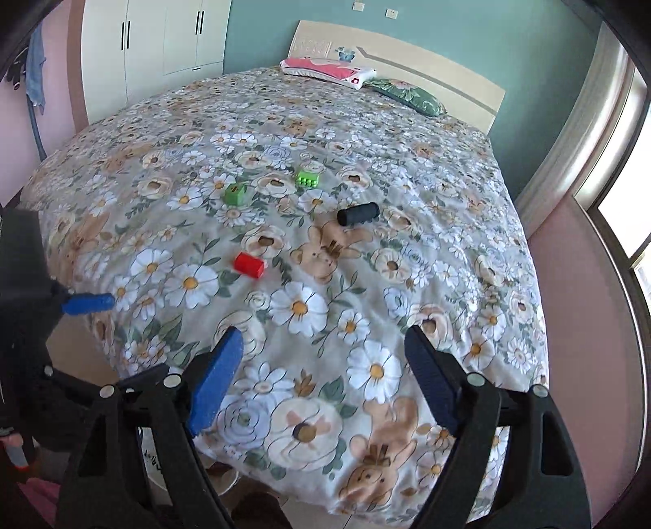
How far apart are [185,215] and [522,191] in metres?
2.396

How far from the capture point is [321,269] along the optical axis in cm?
38.3

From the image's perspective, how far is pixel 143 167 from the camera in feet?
1.513

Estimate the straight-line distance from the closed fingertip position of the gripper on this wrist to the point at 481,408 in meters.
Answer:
0.088

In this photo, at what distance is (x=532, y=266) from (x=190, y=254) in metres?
0.836

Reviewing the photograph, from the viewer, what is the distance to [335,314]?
0.335 m

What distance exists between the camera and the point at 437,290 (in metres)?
0.402

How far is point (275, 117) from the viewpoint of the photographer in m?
0.751

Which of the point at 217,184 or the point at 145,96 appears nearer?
the point at 217,184

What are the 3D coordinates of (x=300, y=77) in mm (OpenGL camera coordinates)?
(-151, 1304, -1358)

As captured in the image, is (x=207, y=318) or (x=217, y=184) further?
(x=217, y=184)

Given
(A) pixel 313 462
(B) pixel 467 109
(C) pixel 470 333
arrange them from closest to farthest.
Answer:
(A) pixel 313 462
(C) pixel 470 333
(B) pixel 467 109

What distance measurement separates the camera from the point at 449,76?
50.27 inches

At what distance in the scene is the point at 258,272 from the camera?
1.132 ft

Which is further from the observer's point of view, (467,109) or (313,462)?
(467,109)

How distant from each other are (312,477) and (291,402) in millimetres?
99

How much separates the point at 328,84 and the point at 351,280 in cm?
153.5

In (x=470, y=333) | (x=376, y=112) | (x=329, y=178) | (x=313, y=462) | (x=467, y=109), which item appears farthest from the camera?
(x=467, y=109)

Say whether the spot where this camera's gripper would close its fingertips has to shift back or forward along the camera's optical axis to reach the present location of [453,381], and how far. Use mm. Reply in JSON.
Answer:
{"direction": "back", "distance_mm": 58}

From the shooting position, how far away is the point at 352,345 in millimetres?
307

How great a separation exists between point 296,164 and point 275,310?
0.392 metres

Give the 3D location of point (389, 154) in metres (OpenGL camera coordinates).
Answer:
(0.213, 0.359, -0.725)

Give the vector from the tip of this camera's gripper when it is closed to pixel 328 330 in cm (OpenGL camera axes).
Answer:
(0.6, -4.6, -18.8)

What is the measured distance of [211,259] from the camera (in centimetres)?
35.0

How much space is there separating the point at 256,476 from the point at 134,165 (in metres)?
0.691

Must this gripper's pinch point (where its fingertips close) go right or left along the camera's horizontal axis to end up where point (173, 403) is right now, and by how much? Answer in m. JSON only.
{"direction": "left", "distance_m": 0.048}

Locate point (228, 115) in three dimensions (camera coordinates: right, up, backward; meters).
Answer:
(-0.332, 0.536, -0.721)
